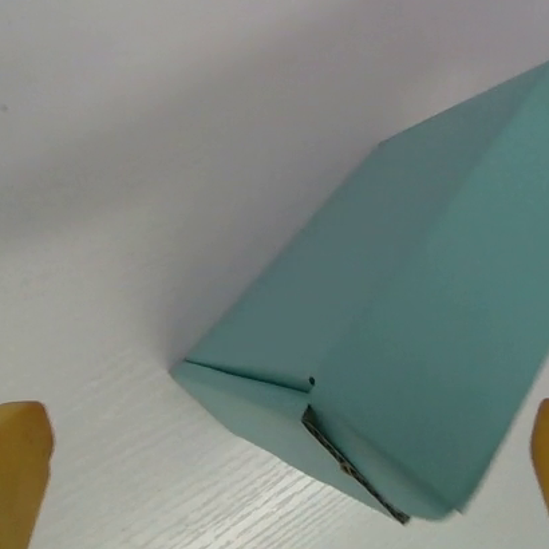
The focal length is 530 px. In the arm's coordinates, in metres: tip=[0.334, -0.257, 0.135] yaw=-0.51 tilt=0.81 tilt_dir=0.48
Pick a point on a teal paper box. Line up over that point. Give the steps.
Teal paper box: at (378, 358)
Going straight down, the gripper lands at: (123, 381)
Error right in the image ≈ 0.028 m
Error up in the image ≈ 0.011 m
Image right, in the arm's axes = (cos(yaw), sin(yaw)) = (cos(-0.51), sin(-0.51)) = (0.873, -0.488)
Image up, in the arm's axes = (-sin(yaw), cos(yaw)) = (0.488, 0.873)
Move = error right · image right + error up · image up = 0.028 · (0.873, -0.488) + 0.011 · (0.488, 0.873) = (0.030, -0.004) m
Target = tip + move = (0.334, -0.257) + (0.030, -0.004) = (0.364, -0.261) m
Distance to move = √(0.030² + (-0.004)²) = 0.030 m
Lined up before the move (within 0.02 m)? 0.030 ≥ 0.02, so no
